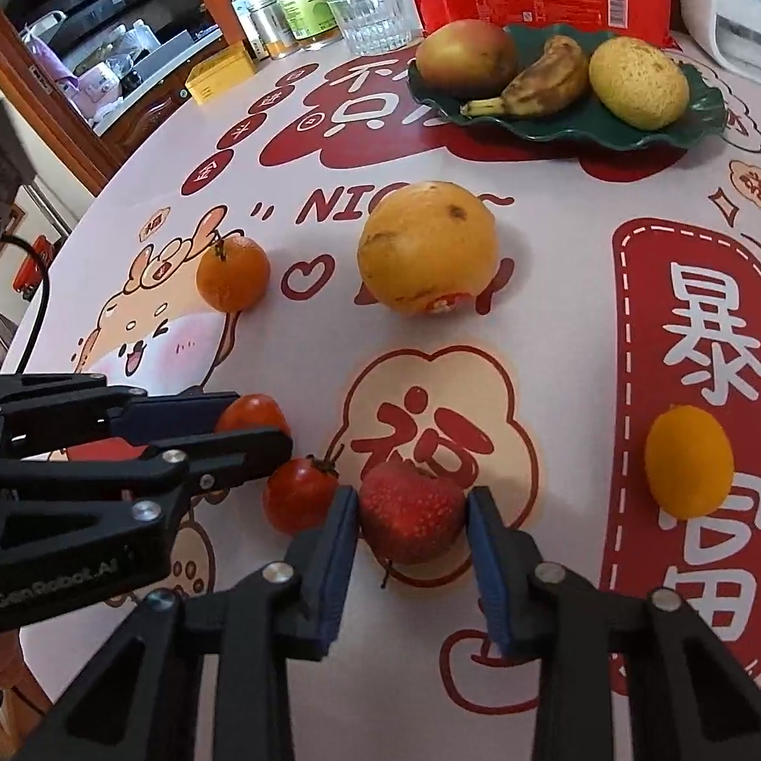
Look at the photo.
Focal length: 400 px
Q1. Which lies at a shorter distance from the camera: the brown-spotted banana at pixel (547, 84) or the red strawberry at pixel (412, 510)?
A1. The red strawberry.

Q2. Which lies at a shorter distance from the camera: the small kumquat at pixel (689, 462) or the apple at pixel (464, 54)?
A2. The small kumquat.

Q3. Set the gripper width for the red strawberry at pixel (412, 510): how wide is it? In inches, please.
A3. 1.2 inches.

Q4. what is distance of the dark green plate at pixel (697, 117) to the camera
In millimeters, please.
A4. 159 millimeters.

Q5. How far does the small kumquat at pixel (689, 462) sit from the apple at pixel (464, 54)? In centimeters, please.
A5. 25.2 centimeters.

